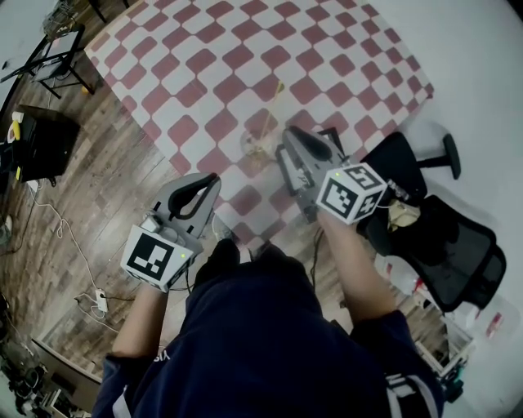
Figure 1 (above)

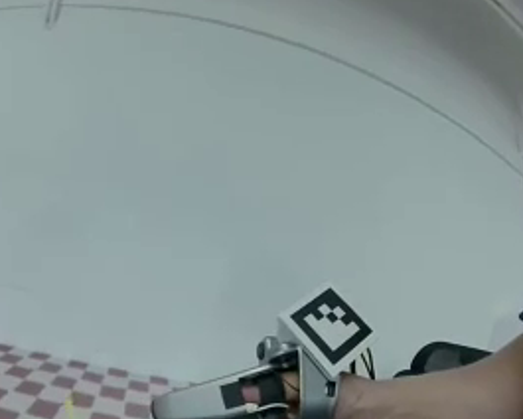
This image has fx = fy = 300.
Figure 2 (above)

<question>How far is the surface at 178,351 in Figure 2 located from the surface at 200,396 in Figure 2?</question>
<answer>79.6 centimetres</answer>
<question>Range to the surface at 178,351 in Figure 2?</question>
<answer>89.1 centimetres</answer>
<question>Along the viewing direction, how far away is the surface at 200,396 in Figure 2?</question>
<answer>19.6 centimetres</answer>
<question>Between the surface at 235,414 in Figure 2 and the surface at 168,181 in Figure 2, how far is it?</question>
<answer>89.7 centimetres</answer>
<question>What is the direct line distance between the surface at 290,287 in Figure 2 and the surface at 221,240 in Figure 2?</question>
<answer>30.1 centimetres</answer>
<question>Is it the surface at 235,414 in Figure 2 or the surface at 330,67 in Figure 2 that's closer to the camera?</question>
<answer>the surface at 235,414 in Figure 2</answer>
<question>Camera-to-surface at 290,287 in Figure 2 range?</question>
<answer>108.0 centimetres</answer>
